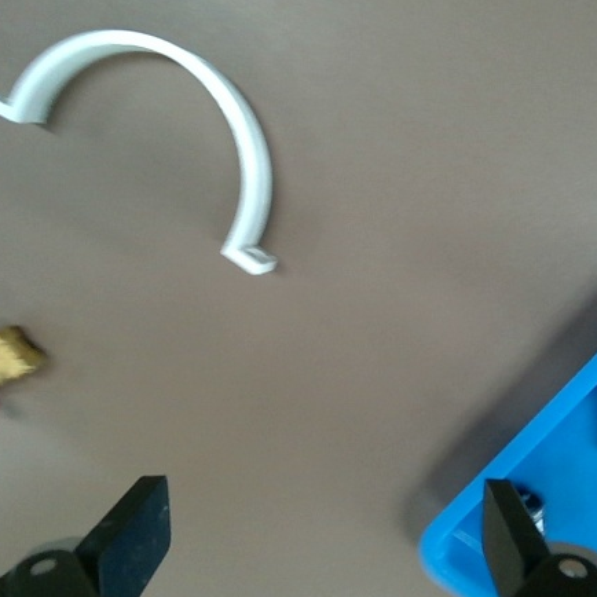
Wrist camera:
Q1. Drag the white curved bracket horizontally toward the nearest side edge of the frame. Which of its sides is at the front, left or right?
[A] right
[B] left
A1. B

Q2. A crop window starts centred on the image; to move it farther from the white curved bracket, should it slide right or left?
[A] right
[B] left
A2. A

